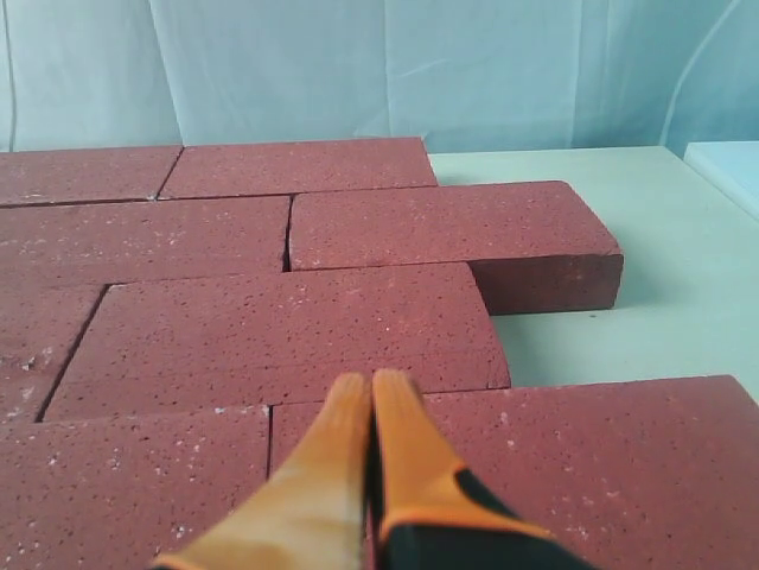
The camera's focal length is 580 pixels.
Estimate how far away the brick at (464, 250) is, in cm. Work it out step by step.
Real size ~ 23.2 cm
Edge pixels: (291, 258), (617, 243)
Size in pixels = sqrt((617 - 291)**2 + (258 - 243)**2) = 326 px
Depth = focal length * real size / size in pixels = 580 * 23.2 / 326 = 41.3 cm
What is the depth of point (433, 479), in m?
0.08
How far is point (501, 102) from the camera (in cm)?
68.8
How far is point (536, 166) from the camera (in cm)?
65.7
